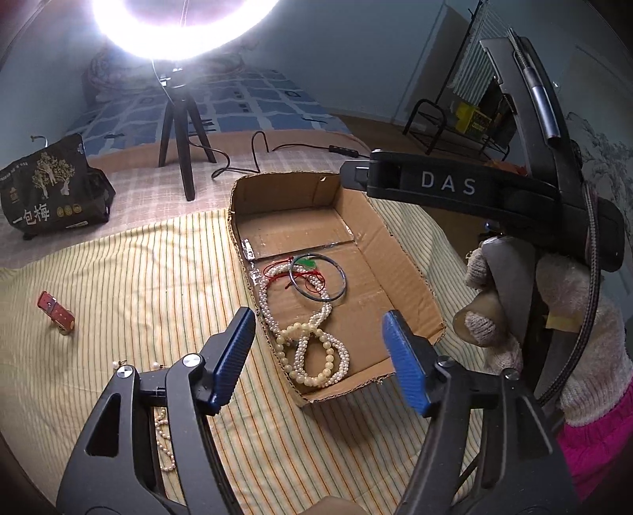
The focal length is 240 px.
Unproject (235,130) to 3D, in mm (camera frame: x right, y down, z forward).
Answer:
(-200, -295, 531)

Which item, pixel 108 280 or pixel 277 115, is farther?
pixel 277 115

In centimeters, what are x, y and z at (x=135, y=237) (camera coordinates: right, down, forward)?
(-24.6, -1.7, 26.4)

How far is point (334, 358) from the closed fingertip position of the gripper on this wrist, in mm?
123

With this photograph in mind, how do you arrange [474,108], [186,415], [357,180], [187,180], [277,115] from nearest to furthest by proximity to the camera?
[186,415] → [357,180] → [187,180] → [277,115] → [474,108]

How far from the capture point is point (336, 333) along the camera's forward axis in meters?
0.25

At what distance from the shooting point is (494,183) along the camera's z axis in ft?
0.22

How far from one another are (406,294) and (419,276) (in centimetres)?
3.0

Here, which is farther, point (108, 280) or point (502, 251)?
point (108, 280)

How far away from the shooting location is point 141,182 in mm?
336

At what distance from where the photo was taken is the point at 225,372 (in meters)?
0.08

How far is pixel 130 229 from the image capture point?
26.4cm

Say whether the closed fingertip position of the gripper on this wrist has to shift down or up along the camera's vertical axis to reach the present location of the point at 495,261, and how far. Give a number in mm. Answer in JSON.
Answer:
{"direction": "up", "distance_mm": 29}

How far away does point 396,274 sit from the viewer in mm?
289

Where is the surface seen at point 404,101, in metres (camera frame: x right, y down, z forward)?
(0.789, -1.338, 1.798)

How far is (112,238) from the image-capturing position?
9.79 inches

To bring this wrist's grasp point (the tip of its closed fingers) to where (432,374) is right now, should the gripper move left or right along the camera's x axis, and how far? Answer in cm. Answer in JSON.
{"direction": "right", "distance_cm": 3.9}

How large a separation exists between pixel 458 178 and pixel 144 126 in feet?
2.37

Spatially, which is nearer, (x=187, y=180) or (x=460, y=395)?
(x=460, y=395)

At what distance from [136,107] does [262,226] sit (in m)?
0.75

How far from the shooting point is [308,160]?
1.562 ft

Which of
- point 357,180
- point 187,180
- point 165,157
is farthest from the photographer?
point 165,157

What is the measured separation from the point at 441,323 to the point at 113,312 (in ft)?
1.19

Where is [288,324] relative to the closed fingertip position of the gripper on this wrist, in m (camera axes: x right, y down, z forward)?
(-0.030, 0.044, 0.118)

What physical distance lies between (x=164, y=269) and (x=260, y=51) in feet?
5.09

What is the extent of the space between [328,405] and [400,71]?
7.256 feet

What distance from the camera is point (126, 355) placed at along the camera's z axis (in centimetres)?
17.8
